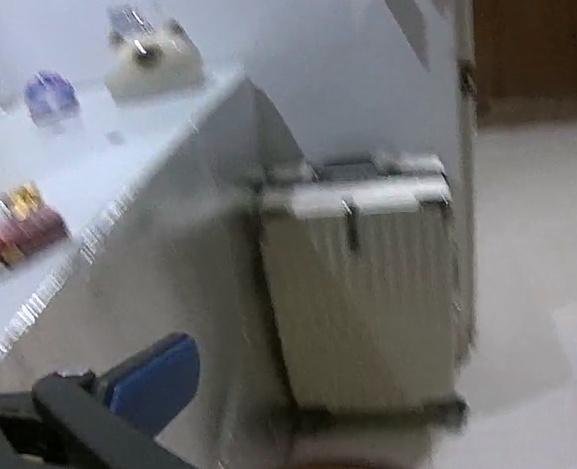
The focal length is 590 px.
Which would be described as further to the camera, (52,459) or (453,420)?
(453,420)

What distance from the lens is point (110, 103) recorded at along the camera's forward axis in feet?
3.336

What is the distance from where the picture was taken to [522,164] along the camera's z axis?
2335 millimetres

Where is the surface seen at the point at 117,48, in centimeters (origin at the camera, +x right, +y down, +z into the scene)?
(-31.1, -31.8, 98.0)

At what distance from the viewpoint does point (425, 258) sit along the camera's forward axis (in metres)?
1.008

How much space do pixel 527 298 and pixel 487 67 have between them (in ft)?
6.098

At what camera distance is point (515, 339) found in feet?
4.522

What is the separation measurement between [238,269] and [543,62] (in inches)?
102.29

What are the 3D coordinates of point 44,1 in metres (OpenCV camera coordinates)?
(-0.549, -0.483, 1.140)

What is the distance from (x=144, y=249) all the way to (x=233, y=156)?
0.397 metres

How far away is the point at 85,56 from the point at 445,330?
0.926 m

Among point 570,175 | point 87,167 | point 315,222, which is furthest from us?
point 570,175

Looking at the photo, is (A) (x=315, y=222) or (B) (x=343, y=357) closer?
(A) (x=315, y=222)

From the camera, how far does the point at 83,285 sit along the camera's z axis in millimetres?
479

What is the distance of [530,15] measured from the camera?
2.788m

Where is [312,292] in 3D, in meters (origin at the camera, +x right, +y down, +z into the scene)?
(0.043, 0.106, 1.075)

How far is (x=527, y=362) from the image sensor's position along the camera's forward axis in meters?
1.297

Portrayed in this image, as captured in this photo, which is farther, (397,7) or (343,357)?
(343,357)

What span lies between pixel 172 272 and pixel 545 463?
827 mm

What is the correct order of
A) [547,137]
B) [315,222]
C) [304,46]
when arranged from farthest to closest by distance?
[547,137] → [304,46] → [315,222]

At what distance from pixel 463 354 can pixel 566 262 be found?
0.548 m

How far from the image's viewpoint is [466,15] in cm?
105.9

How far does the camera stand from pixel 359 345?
1120 millimetres
